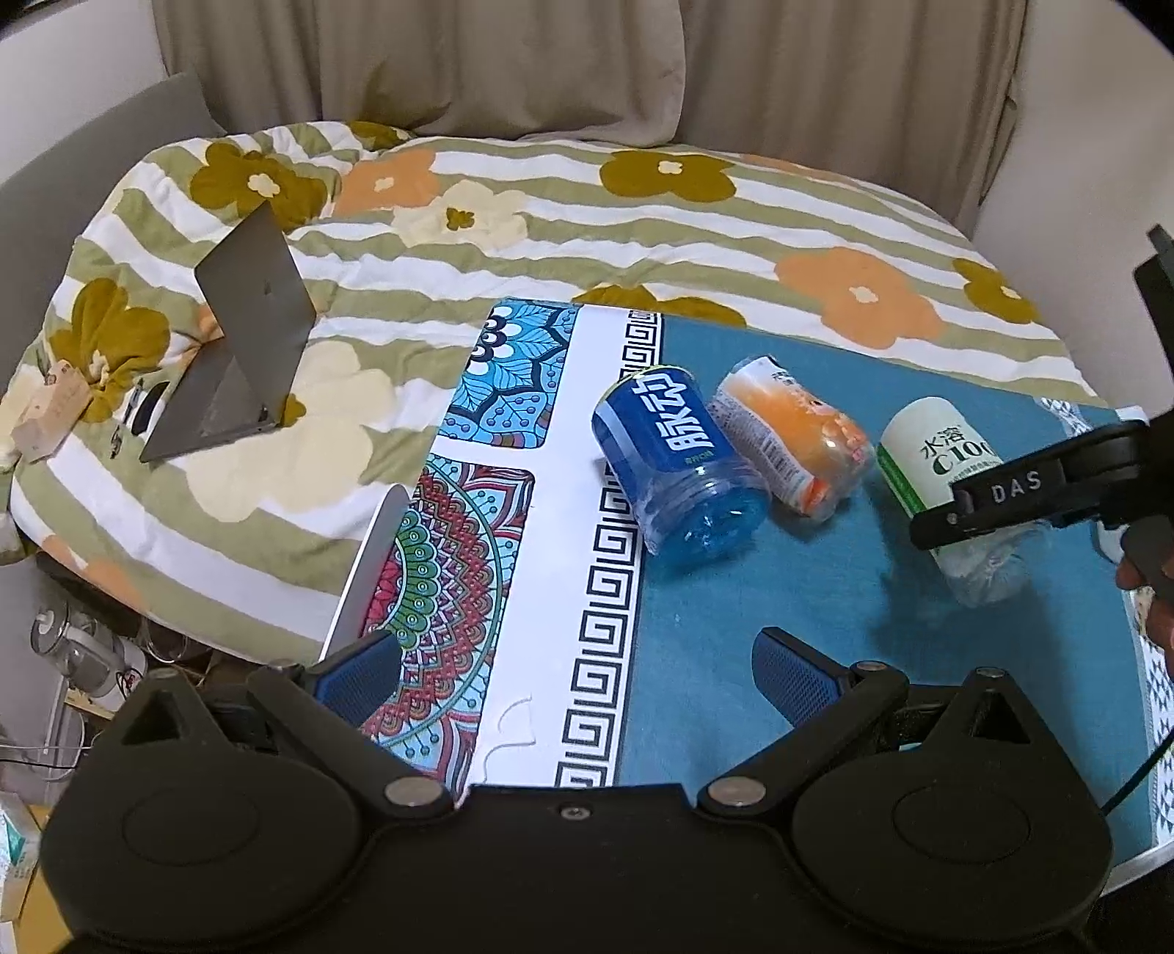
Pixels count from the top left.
Query: Give the blue cup's coordinates in the camera frame, in millimeters, with axes x right, y down, z forward.
Result: [45, -21, 242]
Query: quick one: x, y, z of the half-open grey laptop from the camera in millimeters? axes x right, y down, z forward.
Result: [-364, -187, 498]
